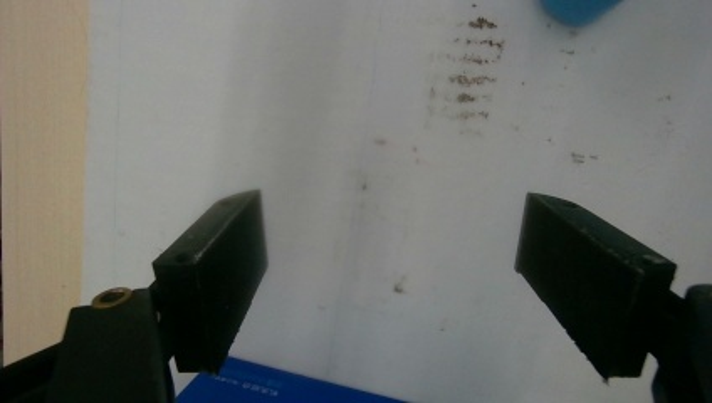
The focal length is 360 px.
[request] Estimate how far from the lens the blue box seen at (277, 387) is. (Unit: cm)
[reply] 26.4cm.
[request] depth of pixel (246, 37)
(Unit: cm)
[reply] 24.1cm.
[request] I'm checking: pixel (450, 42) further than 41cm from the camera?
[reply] No.
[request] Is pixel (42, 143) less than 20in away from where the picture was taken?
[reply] Yes.
